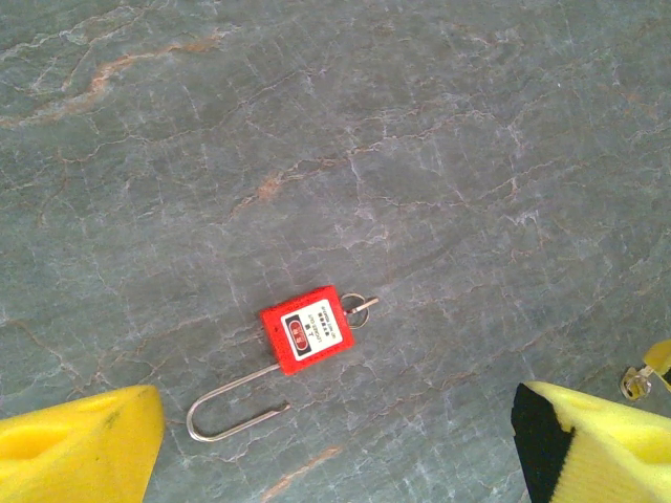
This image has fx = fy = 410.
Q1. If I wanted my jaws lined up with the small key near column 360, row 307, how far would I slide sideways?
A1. Roughly 0.6 inches right.

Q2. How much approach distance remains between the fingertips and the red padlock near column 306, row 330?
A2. Something like 4.9 inches.

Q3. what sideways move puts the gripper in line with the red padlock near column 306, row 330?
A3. 0.7 inches left to line up with the red padlock near column 306, row 330.

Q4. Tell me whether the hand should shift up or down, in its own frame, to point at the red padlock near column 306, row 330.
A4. For pointing at the red padlock near column 306, row 330, the required vertical shift in the gripper frame is down.

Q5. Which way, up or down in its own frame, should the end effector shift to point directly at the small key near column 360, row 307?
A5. To aim directly at the small key near column 360, row 307, the end effector must shift, in its own frame, down.

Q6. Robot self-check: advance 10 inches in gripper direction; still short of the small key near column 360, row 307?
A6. no

